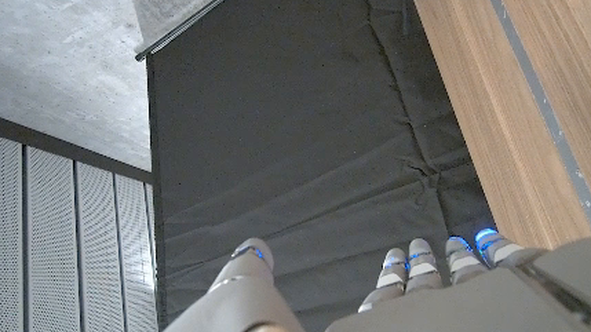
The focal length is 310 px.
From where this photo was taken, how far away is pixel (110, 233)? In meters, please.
~1.689 m.
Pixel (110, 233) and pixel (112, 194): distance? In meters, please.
~0.200 m.
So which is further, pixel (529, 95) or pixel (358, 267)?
Pixel (358, 267).
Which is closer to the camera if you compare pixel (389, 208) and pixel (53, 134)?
Pixel (389, 208).
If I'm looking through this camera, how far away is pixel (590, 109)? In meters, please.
~0.191 m.
